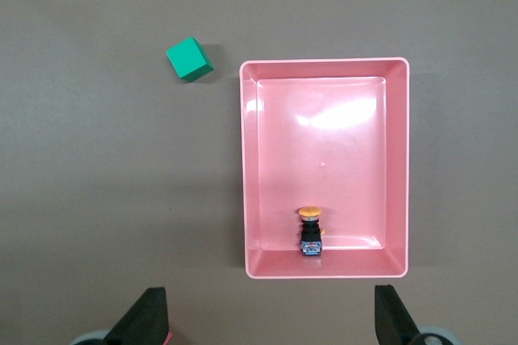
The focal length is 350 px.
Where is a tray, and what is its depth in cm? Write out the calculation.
Location: (397, 162)
Edges: (242, 169), (408, 167)
Span in the image = sqrt((408 - 242)^2 + (169 - 167)^2) = 166 px
Actual span ≈ 24.5 cm
Distance = focal length * actual span / span in the image = 350 * 24.5 / 166 = 51.7 cm
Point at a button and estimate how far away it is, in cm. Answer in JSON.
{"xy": [311, 233], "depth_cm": 59.6}
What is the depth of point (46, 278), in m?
0.647
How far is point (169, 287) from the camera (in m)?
0.640
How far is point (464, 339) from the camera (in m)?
0.628
